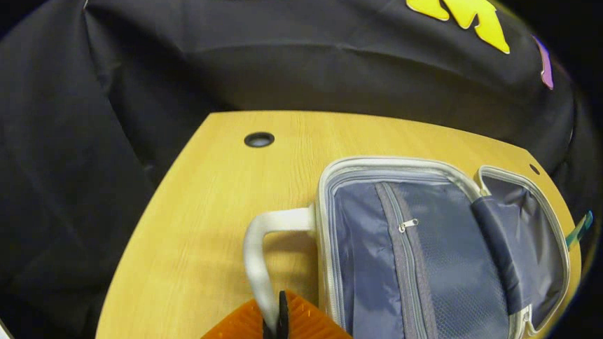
the wooden table at pixel [195, 227]–pixel [148, 116] distance: 39.5 centimetres
pixel [200, 58]–pixel [248, 208] distance: 39.7 centimetres
pixel [249, 136]–pixel [323, 67] distance: 23.6 centimetres
pixel [156, 139]–pixel [136, 178] distance: 12.7 centimetres
pixel [136, 178] z-depth: 42.8 centimetres
